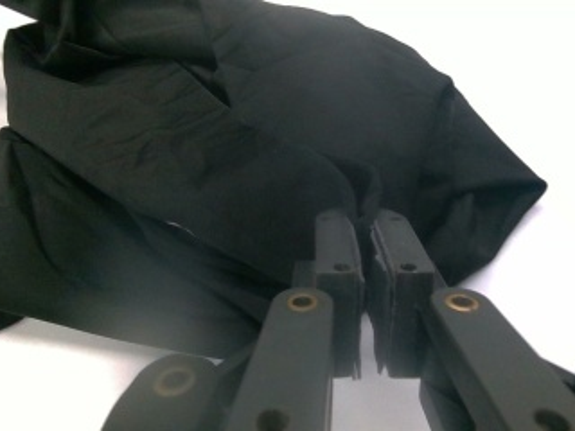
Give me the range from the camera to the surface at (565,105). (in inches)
7.2in.
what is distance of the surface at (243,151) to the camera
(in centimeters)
16.7cm.
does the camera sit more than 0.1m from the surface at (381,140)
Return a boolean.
True
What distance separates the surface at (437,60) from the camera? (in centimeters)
22.0cm.
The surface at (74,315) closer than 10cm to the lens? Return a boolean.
False
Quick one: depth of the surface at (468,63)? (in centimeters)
21.4cm.
